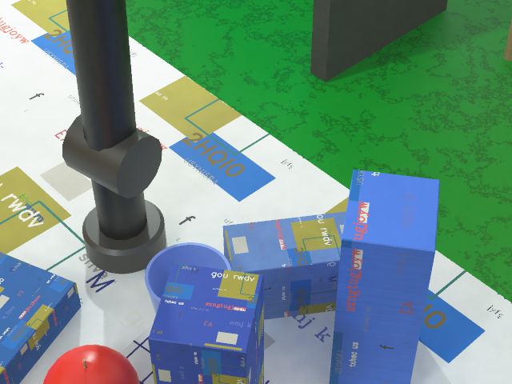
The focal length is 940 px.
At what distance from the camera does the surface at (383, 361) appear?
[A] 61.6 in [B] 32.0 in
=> B
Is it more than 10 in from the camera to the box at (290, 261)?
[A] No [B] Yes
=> B
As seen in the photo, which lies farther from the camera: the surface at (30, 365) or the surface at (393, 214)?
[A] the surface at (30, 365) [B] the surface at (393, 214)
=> A
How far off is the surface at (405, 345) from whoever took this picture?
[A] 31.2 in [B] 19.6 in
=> A
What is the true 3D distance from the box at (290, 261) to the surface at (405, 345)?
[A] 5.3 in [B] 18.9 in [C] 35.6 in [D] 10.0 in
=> A
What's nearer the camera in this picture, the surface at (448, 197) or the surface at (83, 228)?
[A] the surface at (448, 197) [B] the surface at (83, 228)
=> B
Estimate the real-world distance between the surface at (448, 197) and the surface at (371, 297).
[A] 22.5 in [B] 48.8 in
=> B
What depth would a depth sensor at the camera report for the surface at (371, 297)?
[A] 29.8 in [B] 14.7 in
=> A
